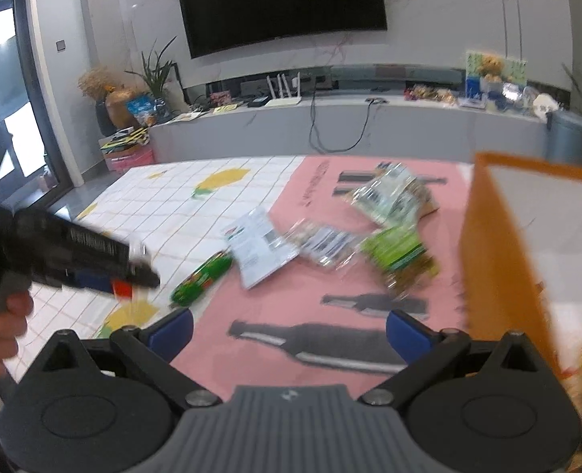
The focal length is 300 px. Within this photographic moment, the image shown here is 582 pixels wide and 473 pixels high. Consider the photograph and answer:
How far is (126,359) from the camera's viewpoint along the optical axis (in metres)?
0.070

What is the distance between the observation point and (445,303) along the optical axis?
0.247 meters

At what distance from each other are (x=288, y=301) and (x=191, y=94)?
2029mm

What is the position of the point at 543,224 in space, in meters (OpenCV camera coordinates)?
(0.272, -0.014, 0.239)

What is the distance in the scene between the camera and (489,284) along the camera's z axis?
0.185m

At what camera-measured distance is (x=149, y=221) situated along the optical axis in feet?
1.499

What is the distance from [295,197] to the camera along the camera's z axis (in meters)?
0.436

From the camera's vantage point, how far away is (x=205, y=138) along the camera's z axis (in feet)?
5.483

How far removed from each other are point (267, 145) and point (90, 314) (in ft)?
4.654

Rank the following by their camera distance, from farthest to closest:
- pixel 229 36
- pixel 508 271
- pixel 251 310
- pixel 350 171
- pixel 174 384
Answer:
pixel 229 36
pixel 350 171
pixel 251 310
pixel 508 271
pixel 174 384

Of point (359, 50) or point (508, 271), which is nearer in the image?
point (508, 271)

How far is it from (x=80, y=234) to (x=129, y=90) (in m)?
2.220

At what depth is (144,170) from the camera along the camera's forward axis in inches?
26.74

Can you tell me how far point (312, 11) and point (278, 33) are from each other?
22.3cm

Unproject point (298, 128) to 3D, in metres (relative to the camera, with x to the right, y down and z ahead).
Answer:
(0.040, -0.553, 1.474)

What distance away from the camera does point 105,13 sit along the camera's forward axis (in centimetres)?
155.5

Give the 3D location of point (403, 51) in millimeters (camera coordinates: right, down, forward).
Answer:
(587, -968, 1275)

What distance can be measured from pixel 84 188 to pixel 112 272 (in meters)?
2.504

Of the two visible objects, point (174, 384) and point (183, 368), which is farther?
point (183, 368)

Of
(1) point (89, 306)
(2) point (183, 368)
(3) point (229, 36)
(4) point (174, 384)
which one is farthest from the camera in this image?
(3) point (229, 36)

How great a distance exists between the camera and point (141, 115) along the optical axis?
70.00 inches

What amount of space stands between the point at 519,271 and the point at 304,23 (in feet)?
5.235

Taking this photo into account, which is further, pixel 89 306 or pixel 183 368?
pixel 89 306
